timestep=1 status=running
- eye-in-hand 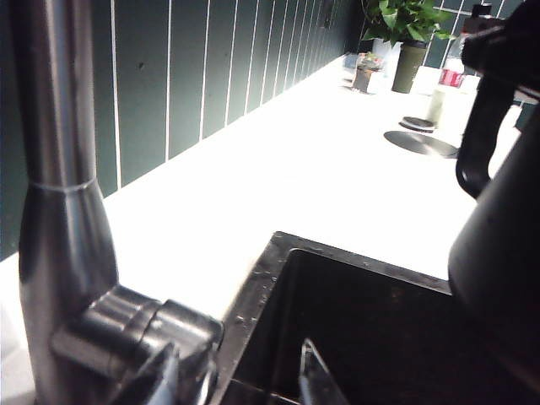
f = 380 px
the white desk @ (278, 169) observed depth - 57.8 cm
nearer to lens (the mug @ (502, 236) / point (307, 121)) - the mug @ (502, 236)
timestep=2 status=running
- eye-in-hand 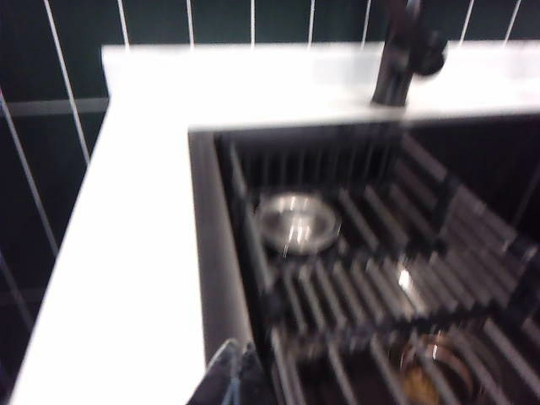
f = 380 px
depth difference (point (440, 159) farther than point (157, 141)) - 9.0 cm
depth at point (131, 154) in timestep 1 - 34.2 cm
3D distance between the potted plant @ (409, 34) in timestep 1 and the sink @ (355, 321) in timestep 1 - 134.2 cm
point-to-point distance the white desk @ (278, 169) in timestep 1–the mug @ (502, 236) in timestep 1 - 46.0 cm
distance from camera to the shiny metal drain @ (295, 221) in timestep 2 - 37.4 cm
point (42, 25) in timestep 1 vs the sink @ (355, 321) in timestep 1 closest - point (42, 25) in timestep 1
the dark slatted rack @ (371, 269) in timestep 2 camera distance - 34.5 cm
